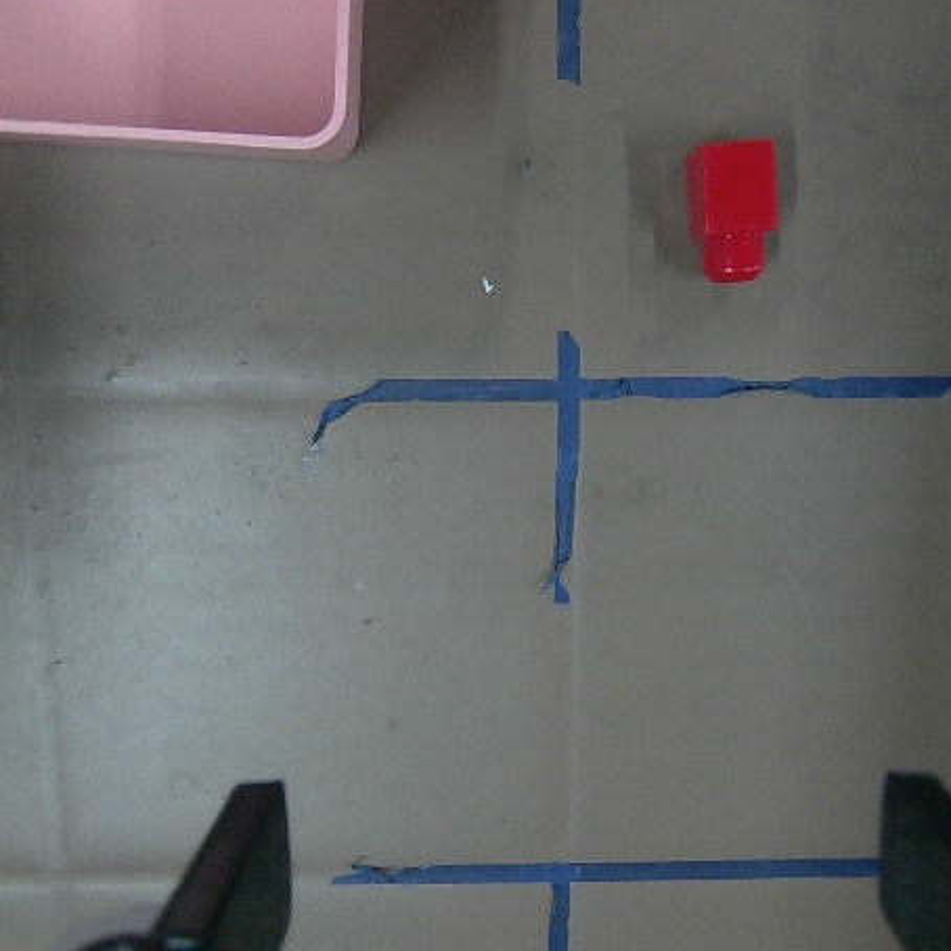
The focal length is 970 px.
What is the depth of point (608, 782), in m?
0.478
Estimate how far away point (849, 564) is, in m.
0.465
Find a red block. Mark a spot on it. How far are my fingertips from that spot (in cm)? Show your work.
Where the fingertips would meet: pixel (580, 805), depth ≈ 16.0 cm
Red block: pixel (734, 210), depth ≈ 40.7 cm
Forward = object depth − fingertip depth = 40.7 − 16.0 = 24.7 cm
Right of the fingertips ≈ 8.1 cm
Down from the fingertips ≈ -15.7 cm
Total distance = √(forward² + right² + down²) = √(24.7² + 8.1² + (-15.7)²) = 30.4 cm
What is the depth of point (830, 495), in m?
0.459
